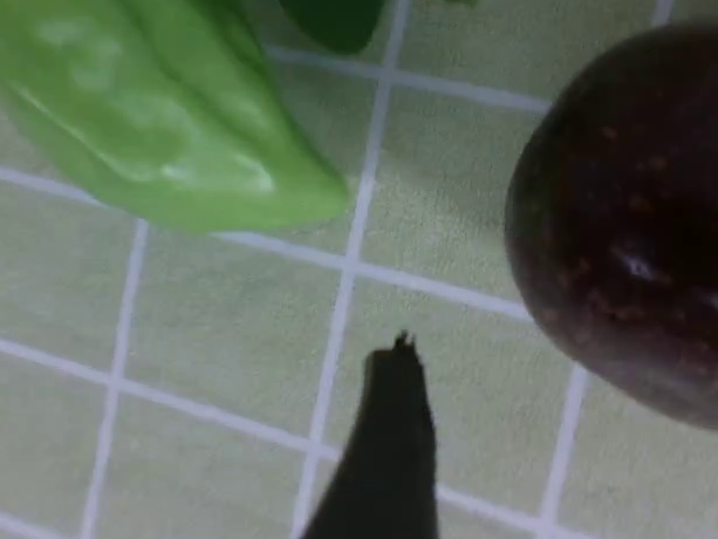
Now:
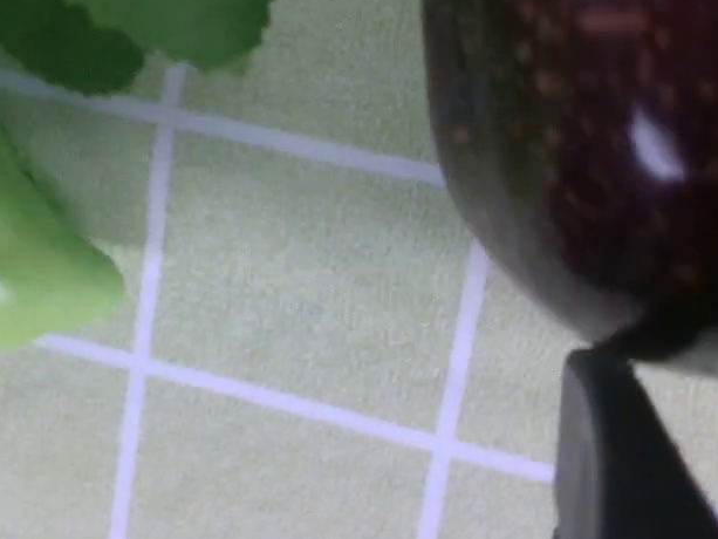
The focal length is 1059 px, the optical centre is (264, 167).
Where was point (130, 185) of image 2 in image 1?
[351, 128]
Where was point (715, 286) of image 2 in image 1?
moved
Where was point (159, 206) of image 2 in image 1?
[373, 144]
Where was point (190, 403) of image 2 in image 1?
[388, 297]
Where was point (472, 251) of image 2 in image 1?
hidden
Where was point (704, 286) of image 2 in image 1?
moved
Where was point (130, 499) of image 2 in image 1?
[337, 374]
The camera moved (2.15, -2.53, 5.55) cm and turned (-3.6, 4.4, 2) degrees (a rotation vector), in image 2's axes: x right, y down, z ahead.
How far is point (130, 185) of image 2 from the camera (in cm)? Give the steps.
Match in image 1: (351, 128)
Lens distortion: small
Corrected for the turn = (351, 128) rotated by (3.6, -4.4, -2) degrees = (267, 60)
Shift in x = 267 - 130 = 137 px
Pixels from centre = 267 - 264 = 3 px
Depth = (focal length * move right - pixels from centre * move ahead) / shift = (1059 * 2.15 - 3 * 5.55) / 137 = (2276.85 - 16.65) / 137 = 2260.2 / 137 = 16.5 cm
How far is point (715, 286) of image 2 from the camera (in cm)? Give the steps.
Match in image 1: it moved, so can't triangulate
Depth ≈ 9.0 cm
